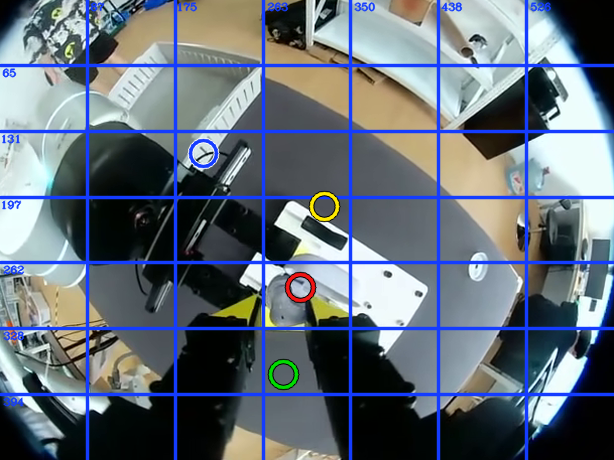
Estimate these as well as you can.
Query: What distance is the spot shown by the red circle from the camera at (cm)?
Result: Around 11.5 centimeters.
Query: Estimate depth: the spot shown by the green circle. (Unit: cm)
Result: Around 32.2 centimeters.
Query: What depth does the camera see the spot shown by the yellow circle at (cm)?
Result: Around 33.4 centimeters.
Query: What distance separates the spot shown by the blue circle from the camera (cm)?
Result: Around 29.8 centimeters.
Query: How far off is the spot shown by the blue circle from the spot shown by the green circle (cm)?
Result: Around 41.0 centimeters.
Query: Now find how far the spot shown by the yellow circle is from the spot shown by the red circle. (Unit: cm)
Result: Around 23.1 centimeters.
